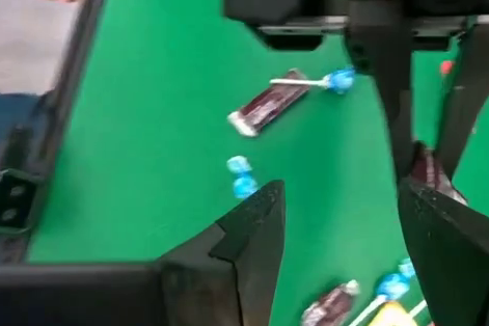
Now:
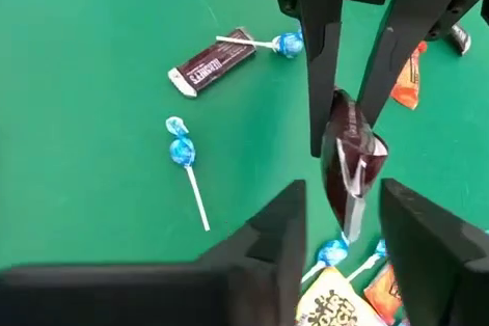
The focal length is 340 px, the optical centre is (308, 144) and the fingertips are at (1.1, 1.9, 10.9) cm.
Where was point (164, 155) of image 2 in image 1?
[228, 193]
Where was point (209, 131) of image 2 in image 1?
[269, 167]
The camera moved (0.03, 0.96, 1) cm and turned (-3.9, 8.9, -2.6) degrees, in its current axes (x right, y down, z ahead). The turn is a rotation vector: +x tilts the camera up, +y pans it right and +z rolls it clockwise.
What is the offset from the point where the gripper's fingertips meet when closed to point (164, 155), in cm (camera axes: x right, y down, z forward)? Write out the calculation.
Same point in image 1: (228, 193)
Lens distortion: small, but there's too little parallax to triangulate reliably
Depth by eye ≈ 28.1 cm
Right of the camera = (x - centre x) × depth / focal length = (164 - 308) × 28.1 / 340 = -11.9 cm
Down from the camera = (y - centre y) × depth / focal length = (155 - 144) × 28.1 / 340 = 0.9 cm
Offset = (right, down, depth) - fingertips = (-11.9, 0.9, 28.1) - (1.1, 1.9, 10.9) = (-13.0, -1.0, 17.2) cm
Would the fingertips close on that exact spot? no
